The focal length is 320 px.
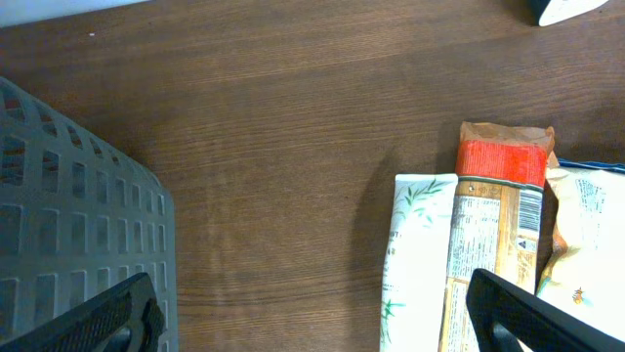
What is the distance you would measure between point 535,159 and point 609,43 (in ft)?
0.626

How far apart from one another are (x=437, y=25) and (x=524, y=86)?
0.126 meters

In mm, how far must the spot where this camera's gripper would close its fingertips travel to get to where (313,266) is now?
260

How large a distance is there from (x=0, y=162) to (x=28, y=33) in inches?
17.56

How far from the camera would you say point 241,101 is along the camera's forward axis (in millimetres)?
401

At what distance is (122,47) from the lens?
441 mm

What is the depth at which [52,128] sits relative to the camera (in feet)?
0.674

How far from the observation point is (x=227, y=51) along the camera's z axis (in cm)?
42.0

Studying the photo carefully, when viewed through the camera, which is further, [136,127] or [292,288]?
[136,127]

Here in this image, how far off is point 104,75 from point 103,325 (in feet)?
1.530

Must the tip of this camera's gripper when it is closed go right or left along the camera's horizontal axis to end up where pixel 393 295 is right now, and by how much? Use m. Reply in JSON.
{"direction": "right", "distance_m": 0.074}

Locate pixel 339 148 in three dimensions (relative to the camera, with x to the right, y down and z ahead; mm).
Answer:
(30, -34, 373)

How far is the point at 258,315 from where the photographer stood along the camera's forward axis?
0.342m

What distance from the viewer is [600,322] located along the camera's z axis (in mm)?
304

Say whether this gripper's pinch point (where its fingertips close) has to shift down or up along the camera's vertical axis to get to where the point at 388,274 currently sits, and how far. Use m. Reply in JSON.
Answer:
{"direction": "down", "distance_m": 0.058}

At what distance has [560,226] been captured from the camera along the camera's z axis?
302mm

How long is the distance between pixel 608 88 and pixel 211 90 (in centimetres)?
46.7

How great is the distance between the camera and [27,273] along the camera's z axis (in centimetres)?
16.4

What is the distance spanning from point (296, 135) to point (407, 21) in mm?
204

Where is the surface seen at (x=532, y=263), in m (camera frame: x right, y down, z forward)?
(0.203, 0.080, 0.292)

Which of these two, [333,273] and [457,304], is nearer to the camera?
[457,304]

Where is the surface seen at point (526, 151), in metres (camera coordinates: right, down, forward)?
(0.213, -0.026, 0.315)

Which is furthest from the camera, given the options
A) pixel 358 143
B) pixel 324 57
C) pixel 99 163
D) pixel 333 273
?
pixel 324 57

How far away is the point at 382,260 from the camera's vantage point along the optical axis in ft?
1.117

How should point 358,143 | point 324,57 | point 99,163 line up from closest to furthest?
point 99,163
point 358,143
point 324,57

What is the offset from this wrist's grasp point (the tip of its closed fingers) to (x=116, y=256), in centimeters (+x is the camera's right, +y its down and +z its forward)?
(-15.0, 2.7, 14.6)

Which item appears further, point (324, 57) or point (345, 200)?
point (324, 57)
